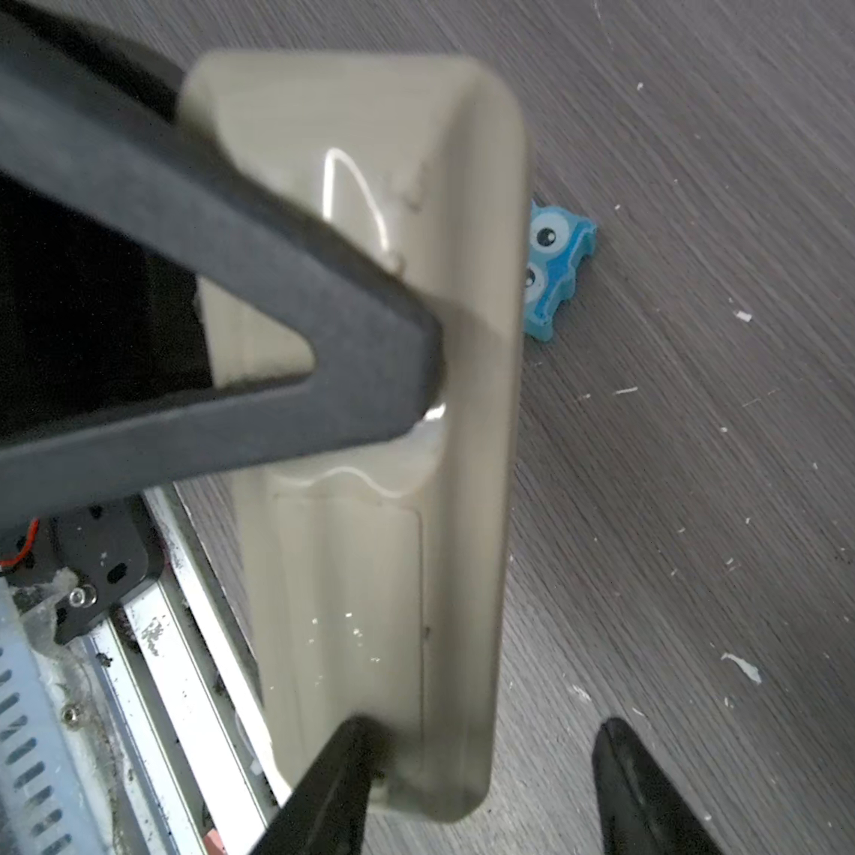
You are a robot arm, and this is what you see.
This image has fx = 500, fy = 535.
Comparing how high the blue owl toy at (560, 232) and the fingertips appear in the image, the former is higher.
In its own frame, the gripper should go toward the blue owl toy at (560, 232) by 3.4 cm right and 7.0 cm up.
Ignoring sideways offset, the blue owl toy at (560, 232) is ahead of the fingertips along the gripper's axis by 17.0 cm.
